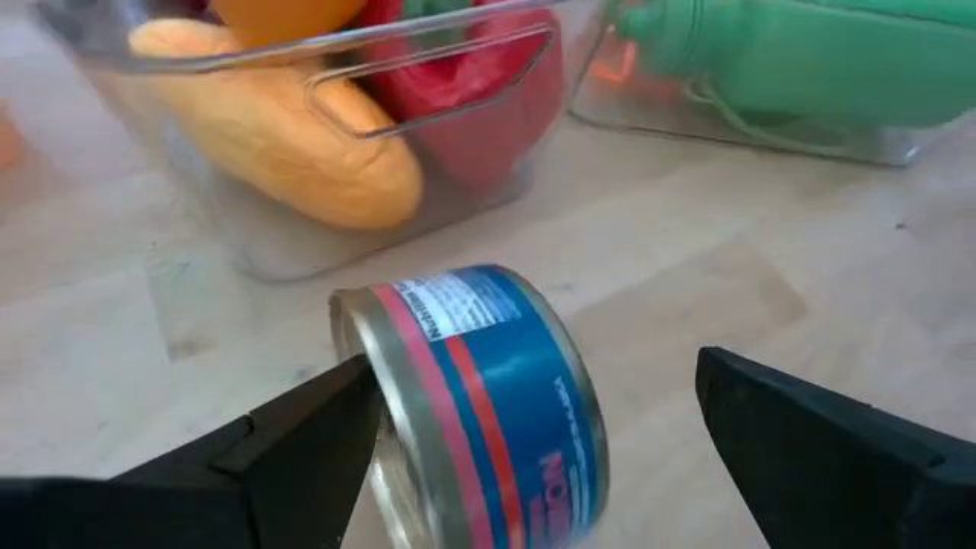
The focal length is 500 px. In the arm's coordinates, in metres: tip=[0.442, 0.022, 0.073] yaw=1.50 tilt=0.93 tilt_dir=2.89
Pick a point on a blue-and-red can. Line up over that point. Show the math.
Blue-and-red can: pixel (470, 400)
Where the gripper would land: (537, 366)
Offset right in the picture ≈ -0.016 m
Offset up in the picture ≈ -0.011 m
Picture right, in the arm's axes = (cos(yaw), sin(yaw)) = (cos(1.50), sin(1.50)) = (0.071, 0.997)
Picture up, in the arm's axes = (-sin(yaw), cos(yaw)) = (-0.997, 0.071)
Move = offset right × picture right + offset up × picture up = -0.016 × (0.071, 0.997) + (-0.011) × (-0.997, 0.071) = (0.010, -0.017) m
Goal = tip + move = (0.442, 0.022) + (0.010, -0.017) = (0.452, 0.005) m
Length of the move = √(0.010² + (-0.017)²) = 0.01972 m
Lined up to begin with (within 0.02 m)? 0.01972 < 0.02, so yes
